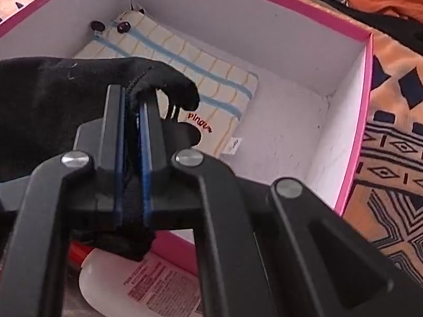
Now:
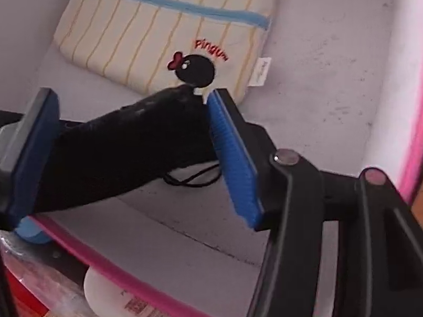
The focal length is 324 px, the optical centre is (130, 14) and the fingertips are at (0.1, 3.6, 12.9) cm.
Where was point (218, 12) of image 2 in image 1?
[209, 99]
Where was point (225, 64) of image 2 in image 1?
[209, 134]
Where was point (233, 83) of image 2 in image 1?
[212, 148]
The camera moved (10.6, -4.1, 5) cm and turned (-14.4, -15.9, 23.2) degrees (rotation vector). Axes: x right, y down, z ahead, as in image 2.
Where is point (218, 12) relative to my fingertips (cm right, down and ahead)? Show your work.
In image 1: (209, 99)
Lens distortion: small
Corrected for the turn = (209, 99) rotated by (14.4, 15.9, -23.2) degrees = (323, -38)
Disparity in x = 323 - 218 = 105 px
Pixels from centre = 323 - 130 = 193 px
Depth = (focal length · move right - pixels from centre · move ahead) / disparity = (324 · 10.6 - 193 · 5) / 105 = (3434.4 - 965) / 105 = 2469.4 / 105 = 23.5 cm
Right of the camera ≈ 6.5 cm
Down from the camera ≈ -0.2 cm
From the fingertips = (right, down, depth) - fingertips = (6.5, -0.2, 23.5) - (0.1, 3.6, 12.9) = (6.4, -3.8, 10.6) cm
Between the fingers? no
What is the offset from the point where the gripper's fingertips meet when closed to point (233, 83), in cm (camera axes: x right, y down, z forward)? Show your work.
In image 1: (212, 148)
Lens distortion: too large to triangulate
Depth ≈ 19.6 cm
Right of the camera ≈ 6.5 cm
Down from the camera ≈ 4.4 cm
From the fingertips = (right, down, depth) - fingertips = (6.5, 4.4, 19.6) - (0.1, 3.6, 12.9) = (6.4, 0.8, 6.7) cm
Between the fingers? no
